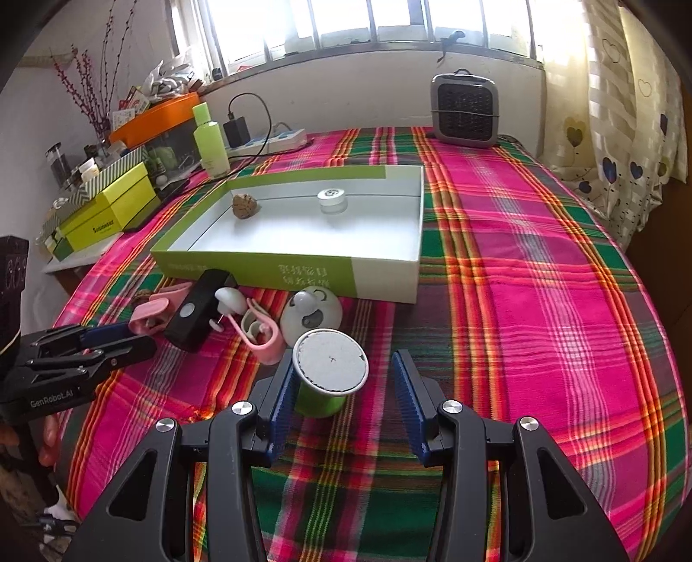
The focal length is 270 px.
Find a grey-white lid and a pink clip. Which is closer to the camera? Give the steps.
Grey-white lid: at (330, 359), depth ≈ 11.1 cm
Pink clip: at (152, 317), depth ≈ 17.2 cm
Depths: 11.1 < 17.2
Answer: grey-white lid
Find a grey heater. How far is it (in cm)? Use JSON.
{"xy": [465, 100], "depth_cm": 31.8}
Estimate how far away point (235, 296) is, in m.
0.17
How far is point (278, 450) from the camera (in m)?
0.07
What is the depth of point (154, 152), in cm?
50.1
